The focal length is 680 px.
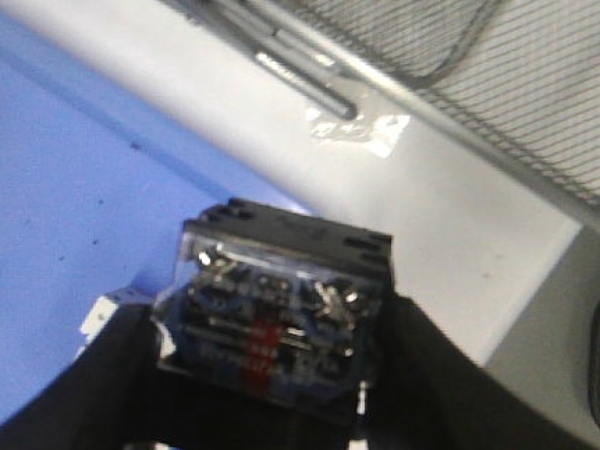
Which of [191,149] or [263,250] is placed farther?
[191,149]

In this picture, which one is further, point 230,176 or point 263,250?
point 230,176

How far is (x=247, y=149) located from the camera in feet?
1.146

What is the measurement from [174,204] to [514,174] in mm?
191

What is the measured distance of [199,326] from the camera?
11.0 cm

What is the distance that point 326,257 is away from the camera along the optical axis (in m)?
0.108

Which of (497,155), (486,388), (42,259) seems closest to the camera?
(486,388)

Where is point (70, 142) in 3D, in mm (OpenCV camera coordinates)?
(-122, -44, 356)

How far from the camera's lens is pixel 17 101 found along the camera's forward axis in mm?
359

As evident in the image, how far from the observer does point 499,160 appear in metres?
0.210

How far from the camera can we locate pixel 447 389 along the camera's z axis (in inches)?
3.49

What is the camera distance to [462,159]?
1.101 feet

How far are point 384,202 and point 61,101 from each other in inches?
7.00

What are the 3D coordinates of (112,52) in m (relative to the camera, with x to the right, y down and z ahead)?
(-0.100, -0.092, 0.357)

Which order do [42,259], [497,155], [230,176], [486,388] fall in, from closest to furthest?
[486,388] < [497,155] < [230,176] < [42,259]

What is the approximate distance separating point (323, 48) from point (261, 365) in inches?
5.19

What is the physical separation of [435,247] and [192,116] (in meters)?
0.140

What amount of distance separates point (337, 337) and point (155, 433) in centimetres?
3.3

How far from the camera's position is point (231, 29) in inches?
11.87

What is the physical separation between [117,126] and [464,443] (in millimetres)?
292

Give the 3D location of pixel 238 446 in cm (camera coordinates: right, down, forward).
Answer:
(-1.0, 3.4, 10.7)

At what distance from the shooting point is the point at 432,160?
33.7cm
